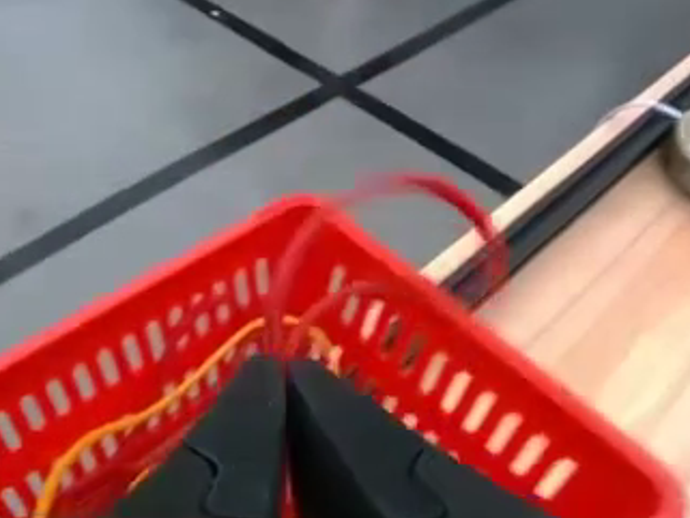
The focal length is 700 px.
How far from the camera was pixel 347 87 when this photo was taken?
204.9cm

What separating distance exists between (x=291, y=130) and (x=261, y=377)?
1842 millimetres

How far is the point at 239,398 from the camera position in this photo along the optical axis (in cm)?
8.7

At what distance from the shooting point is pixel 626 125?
20.93 inches

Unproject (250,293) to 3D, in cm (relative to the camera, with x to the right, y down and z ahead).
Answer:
(-2.6, 0.9, 18.8)

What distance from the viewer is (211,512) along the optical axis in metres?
0.059

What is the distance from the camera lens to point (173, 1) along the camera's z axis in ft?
7.651

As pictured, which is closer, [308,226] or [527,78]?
[308,226]

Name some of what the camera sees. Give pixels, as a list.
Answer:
- orange band (153, 407)
- thin red rubber band (415, 205)

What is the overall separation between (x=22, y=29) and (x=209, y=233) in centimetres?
115.8

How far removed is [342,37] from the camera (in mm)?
2229

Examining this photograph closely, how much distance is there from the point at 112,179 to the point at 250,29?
2.625ft

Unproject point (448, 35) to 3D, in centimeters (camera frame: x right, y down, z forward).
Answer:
(30.7, -69.7, 227.2)

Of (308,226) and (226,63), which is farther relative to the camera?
(226,63)

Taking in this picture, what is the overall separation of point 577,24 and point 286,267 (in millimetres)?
2406

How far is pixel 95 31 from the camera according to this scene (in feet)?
7.120

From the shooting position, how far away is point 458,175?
1.814 m

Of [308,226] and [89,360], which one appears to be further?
[308,226]
